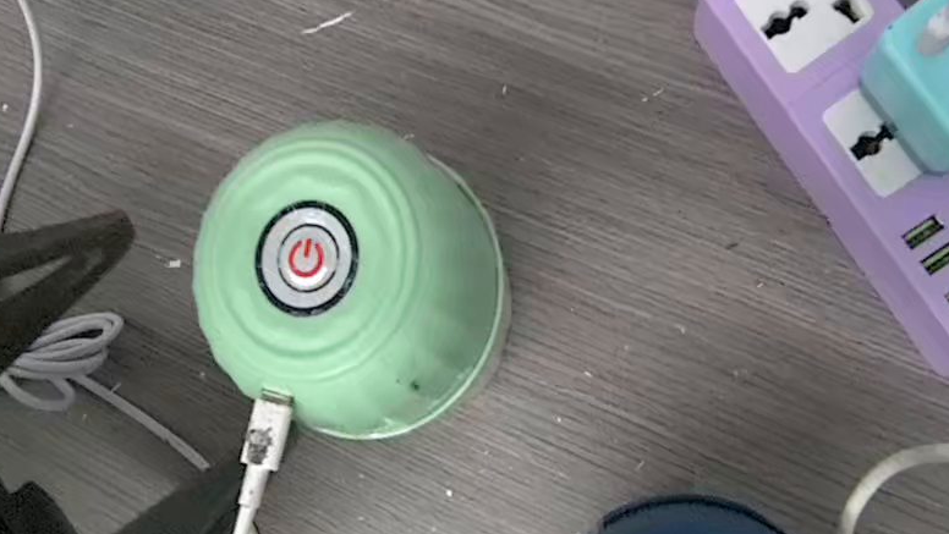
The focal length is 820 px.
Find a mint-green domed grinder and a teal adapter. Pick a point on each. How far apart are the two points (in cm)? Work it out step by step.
Mint-green domed grinder: at (354, 303), depth ≈ 21.6 cm
Teal adapter: at (923, 84), depth ≈ 22.7 cm
Offset in the image plane ≈ 16.6 cm
Depth offset = 22.7 − 21.6 = 1.1 cm
Distance = √(offset in the image plane² + depth offset²) = √(16.6² + 1.1²) = 16.6 cm
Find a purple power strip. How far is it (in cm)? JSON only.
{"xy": [794, 14], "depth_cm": 28.4}
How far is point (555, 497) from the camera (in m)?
0.308
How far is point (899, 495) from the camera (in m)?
0.283
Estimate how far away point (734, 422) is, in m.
0.298
